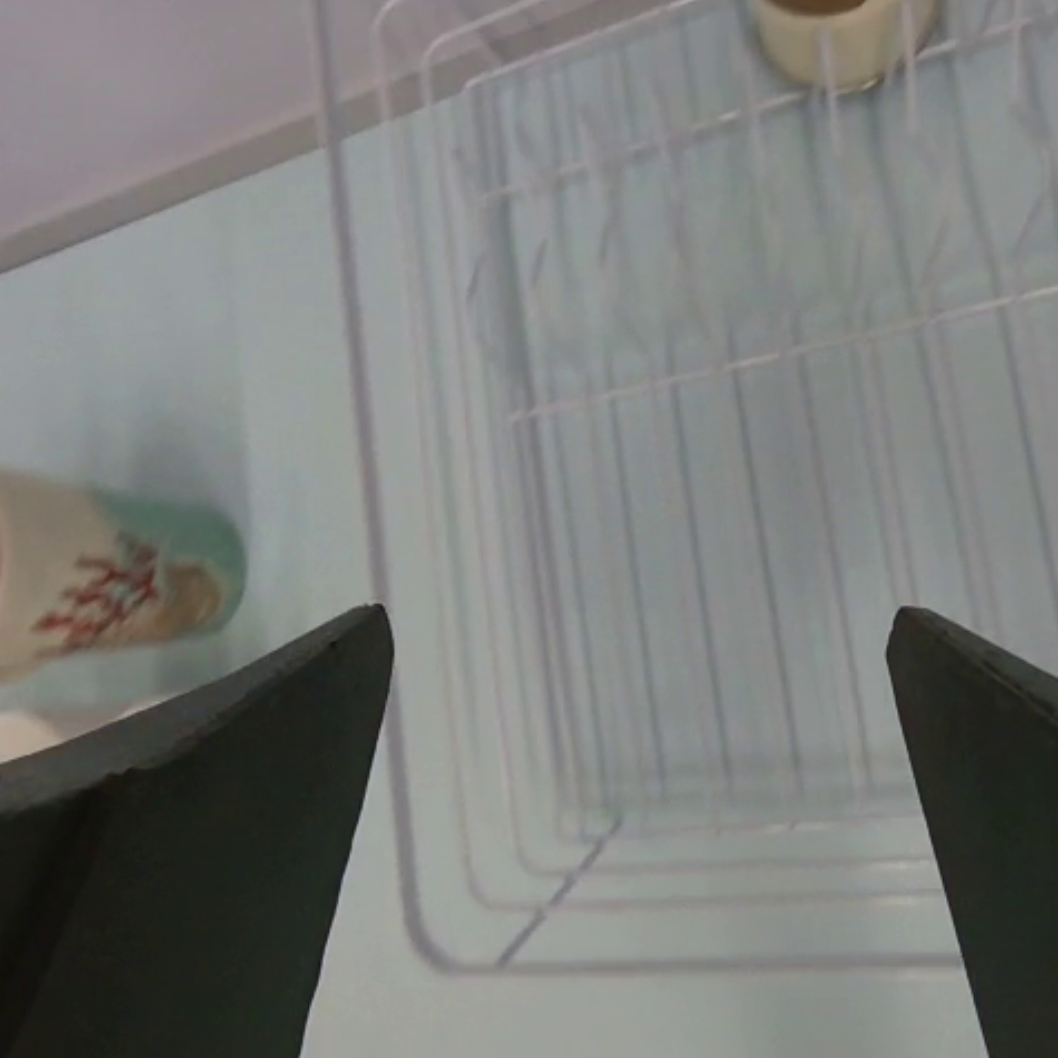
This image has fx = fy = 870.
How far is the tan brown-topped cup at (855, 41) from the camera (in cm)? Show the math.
True span ~ 6.3 cm
Endpoints: (762, 41), (923, 41)
Span in the image = 923 - 762 = 161 px
Depth = focal length * true span / span in the image = 870 * 6.3 / 161 = 34.0 cm
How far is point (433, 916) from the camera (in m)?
0.422
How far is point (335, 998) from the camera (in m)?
0.439
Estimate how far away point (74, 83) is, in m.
0.446
